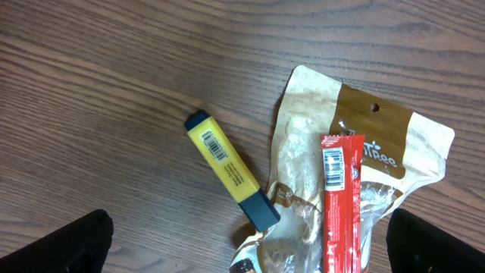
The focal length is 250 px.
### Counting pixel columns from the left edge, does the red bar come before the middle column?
no

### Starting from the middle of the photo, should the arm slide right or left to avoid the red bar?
left

